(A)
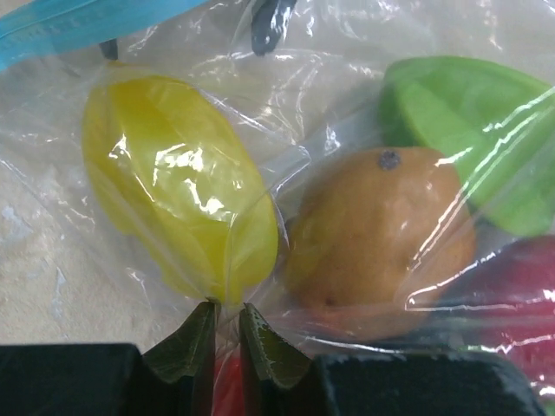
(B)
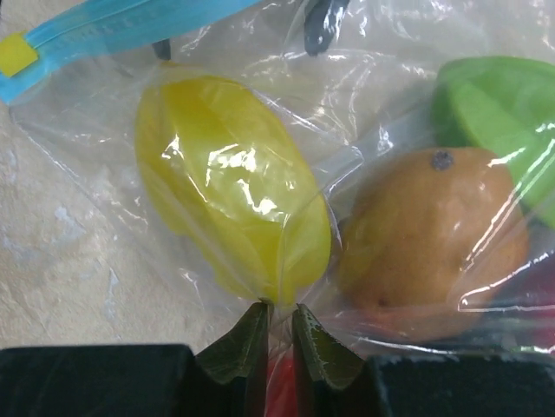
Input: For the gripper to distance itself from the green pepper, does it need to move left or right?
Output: Left.
